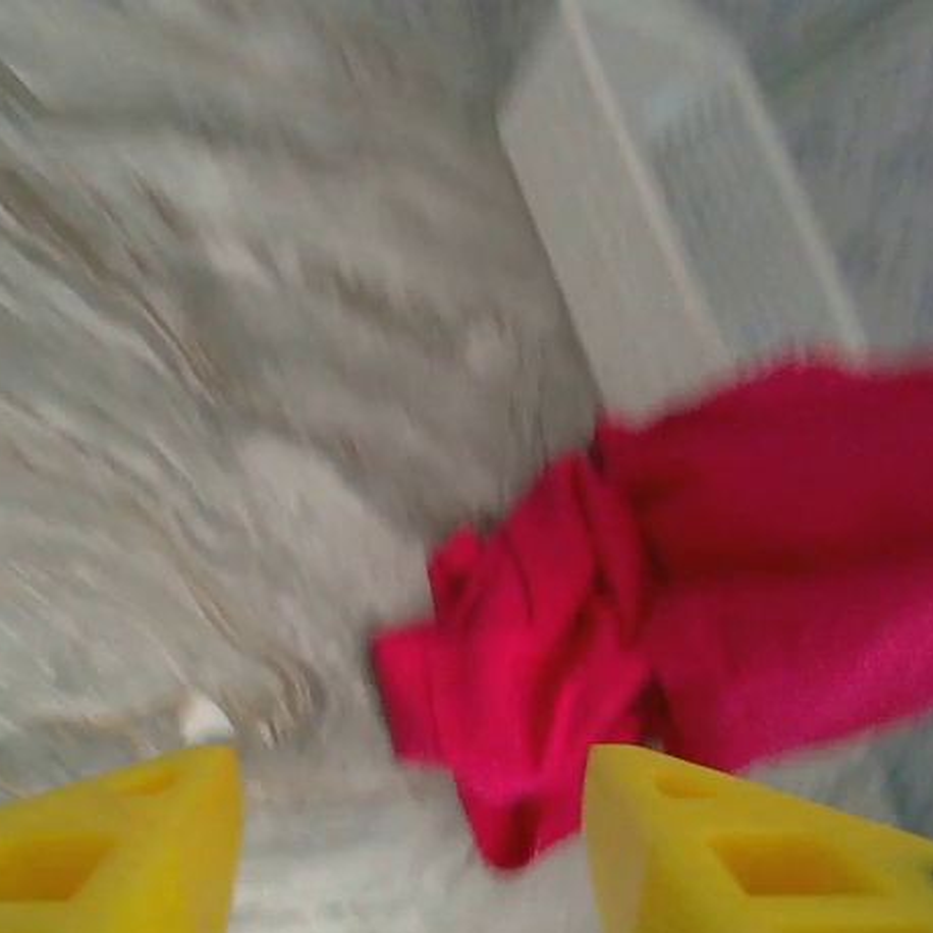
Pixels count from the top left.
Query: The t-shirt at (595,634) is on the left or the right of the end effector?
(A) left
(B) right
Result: (B) right
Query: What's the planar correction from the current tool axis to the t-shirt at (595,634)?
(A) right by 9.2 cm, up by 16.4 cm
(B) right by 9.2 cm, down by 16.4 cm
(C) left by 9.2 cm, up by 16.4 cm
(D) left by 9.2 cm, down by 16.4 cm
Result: (B) right by 9.2 cm, down by 16.4 cm
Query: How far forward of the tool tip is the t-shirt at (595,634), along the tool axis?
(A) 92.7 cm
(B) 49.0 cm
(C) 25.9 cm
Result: (C) 25.9 cm
